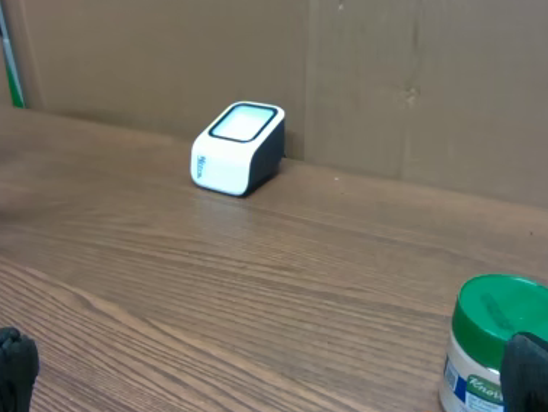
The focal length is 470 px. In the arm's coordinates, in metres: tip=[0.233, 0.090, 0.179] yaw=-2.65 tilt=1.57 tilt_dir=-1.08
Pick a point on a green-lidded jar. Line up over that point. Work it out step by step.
Green-lidded jar: pixel (513, 303)
Going straight down, the gripper lands: below the image
Error right in the image ≈ 0.141 m
Error up in the image ≈ 0.150 m
Image right, in the arm's axes = (cos(yaw), sin(yaw)) = (cos(-2.65), sin(-2.65)) = (-0.882, -0.472)
Image up, in the arm's axes = (-sin(yaw), cos(yaw)) = (0.472, -0.882)
Move = error right × image right + error up × image up = 0.141 × (-0.882, -0.472) + 0.150 × (0.472, -0.882) = (-0.054, -0.199) m
Goal = tip + move = (0.233, 0.090) + (-0.054, -0.199) = (0.179, -0.109) m
Length of the move = √((-0.054)² + (-0.199)²) = 0.206 m
Already lined up (within 0.02 m)? 0.206 ≥ 0.02, so no
